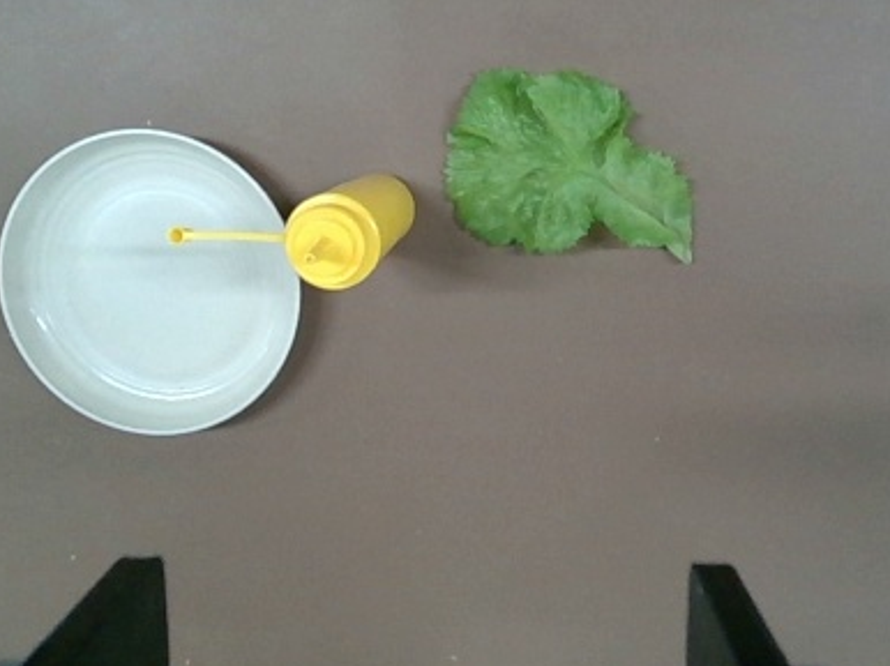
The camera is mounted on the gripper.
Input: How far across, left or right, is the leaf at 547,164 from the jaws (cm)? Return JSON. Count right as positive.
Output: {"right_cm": 4.7}
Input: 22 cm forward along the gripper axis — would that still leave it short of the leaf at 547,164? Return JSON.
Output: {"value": true}
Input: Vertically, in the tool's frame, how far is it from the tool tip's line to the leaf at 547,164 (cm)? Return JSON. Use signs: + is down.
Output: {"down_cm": -7.3}
